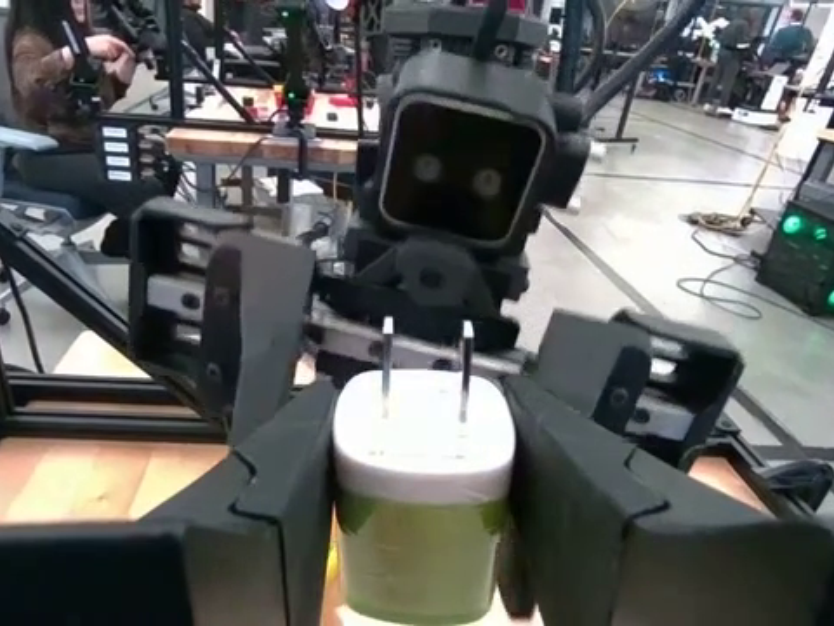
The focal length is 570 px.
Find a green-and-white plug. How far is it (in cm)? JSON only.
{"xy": [423, 479], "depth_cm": 8.3}
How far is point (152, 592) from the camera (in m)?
0.036
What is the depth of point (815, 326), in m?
2.781
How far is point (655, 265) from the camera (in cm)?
327.3
